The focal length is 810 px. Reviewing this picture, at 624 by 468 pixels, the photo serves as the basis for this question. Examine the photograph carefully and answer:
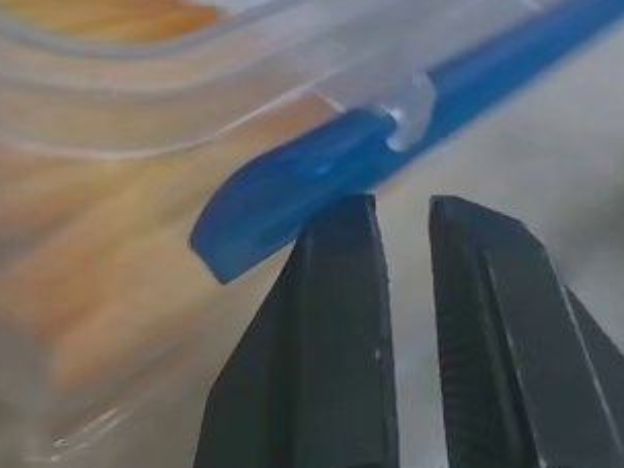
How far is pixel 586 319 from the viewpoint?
0.072m

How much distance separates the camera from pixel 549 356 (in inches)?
2.61

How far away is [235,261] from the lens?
0.096m

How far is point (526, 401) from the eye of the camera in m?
0.062

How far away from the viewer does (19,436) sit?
137 mm

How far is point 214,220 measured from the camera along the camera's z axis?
0.093 metres

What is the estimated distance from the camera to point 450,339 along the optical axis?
79mm

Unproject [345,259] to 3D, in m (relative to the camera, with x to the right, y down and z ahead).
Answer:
(0.003, 0.002, 0.078)

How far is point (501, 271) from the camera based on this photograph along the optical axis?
0.075 m

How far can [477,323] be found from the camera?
0.072 metres

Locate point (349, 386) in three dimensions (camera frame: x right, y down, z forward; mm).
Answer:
(3, 12, 64)

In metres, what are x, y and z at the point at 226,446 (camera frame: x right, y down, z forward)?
(-0.007, 0.017, 0.066)
